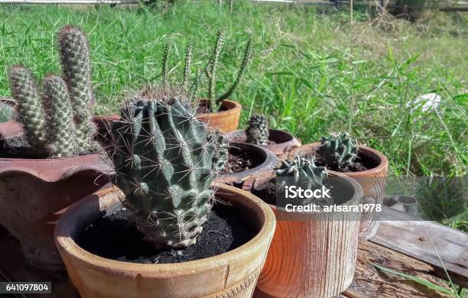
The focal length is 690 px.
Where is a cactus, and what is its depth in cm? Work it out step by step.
Position in the image: (164, 166)
Endpoints: (154, 87), (177, 247)
Size in the image = √((177 − 154)² + (247 − 87)²) = 162 px
Actual size ≈ 11.4 cm
Distance = focal length × actual size / size in the image = 690 × 11.4 / 162 = 48.6 cm
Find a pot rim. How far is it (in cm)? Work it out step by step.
Position in the image: (161, 268)
Endpoints: (57, 247), (273, 233)
Size in the image = √((273 − 57)² + (247 − 233)²) = 216 px
Actual size ≈ 14.7 cm
Distance = focal length × actual size / size in the image = 690 × 14.7 / 216 = 47.0 cm
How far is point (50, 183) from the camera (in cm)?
57.0
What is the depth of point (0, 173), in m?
0.553
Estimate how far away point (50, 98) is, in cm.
59.2
